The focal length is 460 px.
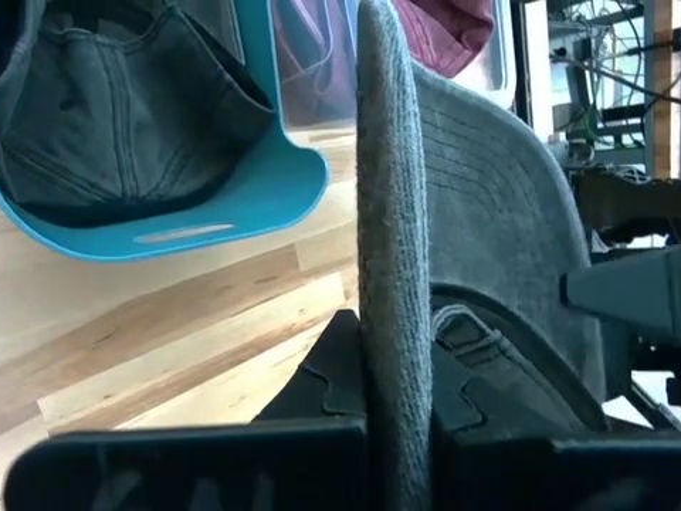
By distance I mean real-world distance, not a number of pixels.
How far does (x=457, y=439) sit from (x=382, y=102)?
0.06 meters

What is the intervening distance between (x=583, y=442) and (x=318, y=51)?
1.054ft

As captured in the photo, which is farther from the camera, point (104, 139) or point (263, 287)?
point (263, 287)

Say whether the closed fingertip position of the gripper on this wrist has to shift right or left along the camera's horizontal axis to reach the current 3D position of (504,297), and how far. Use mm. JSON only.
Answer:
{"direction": "right", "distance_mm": 55}

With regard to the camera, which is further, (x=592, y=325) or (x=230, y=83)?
(x=230, y=83)

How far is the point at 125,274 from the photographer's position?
0.34m

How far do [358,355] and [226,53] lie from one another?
292mm

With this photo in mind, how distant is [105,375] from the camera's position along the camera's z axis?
0.33m

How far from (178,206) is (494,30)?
300 millimetres

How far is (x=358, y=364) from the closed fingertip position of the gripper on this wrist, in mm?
33

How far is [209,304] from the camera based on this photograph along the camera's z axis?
38.4 cm

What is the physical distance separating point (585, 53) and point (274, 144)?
8.630ft

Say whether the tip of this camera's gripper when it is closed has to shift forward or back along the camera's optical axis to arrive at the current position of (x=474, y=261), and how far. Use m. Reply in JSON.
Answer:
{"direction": "forward", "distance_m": 0.071}

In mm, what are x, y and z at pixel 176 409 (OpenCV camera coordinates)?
(-133, 125, 371)

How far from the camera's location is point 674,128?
1261 millimetres

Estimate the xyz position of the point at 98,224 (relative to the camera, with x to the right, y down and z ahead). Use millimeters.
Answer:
(-151, -19, 287)

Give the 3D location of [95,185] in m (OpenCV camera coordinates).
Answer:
(-0.149, -0.043, 0.280)

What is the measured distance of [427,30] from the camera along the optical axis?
0.37 meters

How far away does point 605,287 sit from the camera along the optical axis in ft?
0.52

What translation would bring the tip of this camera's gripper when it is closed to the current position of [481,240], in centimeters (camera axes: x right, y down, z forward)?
(4.5, -2.6, 7.2)

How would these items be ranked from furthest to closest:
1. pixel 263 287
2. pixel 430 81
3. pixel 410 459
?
pixel 263 287, pixel 430 81, pixel 410 459

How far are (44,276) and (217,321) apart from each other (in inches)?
5.25

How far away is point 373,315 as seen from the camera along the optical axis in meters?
0.08

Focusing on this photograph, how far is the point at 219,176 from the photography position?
0.34m

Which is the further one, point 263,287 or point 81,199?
point 263,287

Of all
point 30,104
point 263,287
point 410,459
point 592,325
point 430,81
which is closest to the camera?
point 410,459

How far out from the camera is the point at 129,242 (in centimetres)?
24.4
